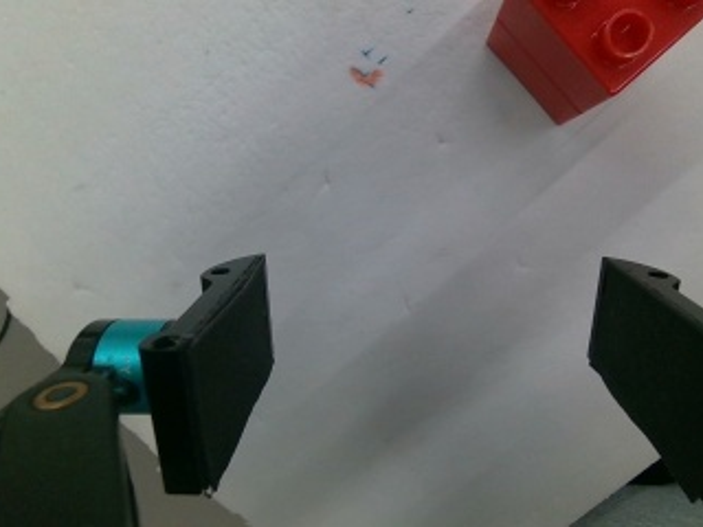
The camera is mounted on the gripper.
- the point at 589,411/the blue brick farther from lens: not in frame
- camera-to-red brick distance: 9.1 cm
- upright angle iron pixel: not found
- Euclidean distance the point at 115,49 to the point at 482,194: 11.8 cm
